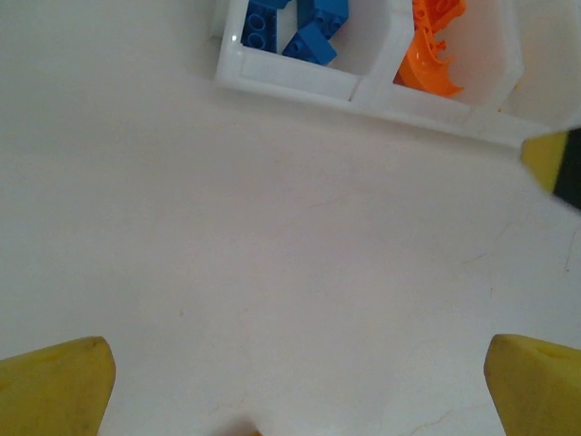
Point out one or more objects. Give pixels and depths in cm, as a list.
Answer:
- tray (292, 80): 26.5 cm

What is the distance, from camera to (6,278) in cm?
20.7

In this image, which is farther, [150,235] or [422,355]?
[422,355]

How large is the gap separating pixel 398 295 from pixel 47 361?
281 millimetres

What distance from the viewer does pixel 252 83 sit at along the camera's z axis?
259 millimetres

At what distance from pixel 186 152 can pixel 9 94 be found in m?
0.107

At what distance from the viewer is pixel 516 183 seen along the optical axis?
1.339 ft

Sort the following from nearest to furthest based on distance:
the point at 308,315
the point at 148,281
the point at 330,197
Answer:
the point at 148,281, the point at 308,315, the point at 330,197

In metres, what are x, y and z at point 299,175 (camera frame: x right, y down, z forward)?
(0.007, -0.033, 0.296)

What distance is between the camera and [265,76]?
0.259 meters

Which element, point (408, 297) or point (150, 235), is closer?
point (150, 235)

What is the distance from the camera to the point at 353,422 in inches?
11.03

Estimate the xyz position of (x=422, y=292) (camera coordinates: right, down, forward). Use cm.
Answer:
(11.6, 6.6, 32.8)

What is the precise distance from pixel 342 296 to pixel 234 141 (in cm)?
14.5

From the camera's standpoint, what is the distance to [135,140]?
9.77 inches

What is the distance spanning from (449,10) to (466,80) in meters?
0.062

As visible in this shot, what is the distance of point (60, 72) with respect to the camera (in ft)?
0.774

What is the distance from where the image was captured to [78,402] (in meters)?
0.081
